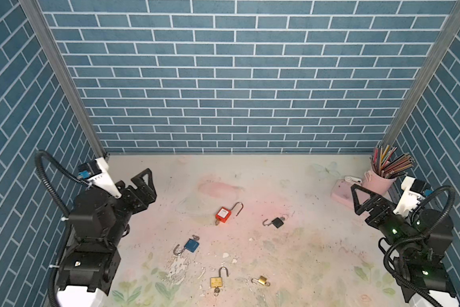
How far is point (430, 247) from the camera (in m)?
0.537
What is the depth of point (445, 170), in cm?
91.0
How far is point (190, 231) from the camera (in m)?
1.012
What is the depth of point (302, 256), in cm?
94.7
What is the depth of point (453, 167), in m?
0.874
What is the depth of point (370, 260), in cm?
94.8
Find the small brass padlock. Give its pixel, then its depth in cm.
(262, 280), 89.1 cm
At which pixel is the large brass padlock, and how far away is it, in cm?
(215, 282), 88.6 cm
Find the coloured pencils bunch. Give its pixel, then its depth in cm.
(385, 160), 106.0 cm
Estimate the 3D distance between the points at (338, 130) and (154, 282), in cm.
89.0
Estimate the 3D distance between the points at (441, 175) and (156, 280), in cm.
94.6
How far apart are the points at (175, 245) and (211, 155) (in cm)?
44.7
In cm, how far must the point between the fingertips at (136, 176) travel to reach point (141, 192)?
9.2
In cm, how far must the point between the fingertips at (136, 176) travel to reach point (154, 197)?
10.3
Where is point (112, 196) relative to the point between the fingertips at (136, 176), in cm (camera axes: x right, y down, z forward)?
-1.9, 4.4, -9.2
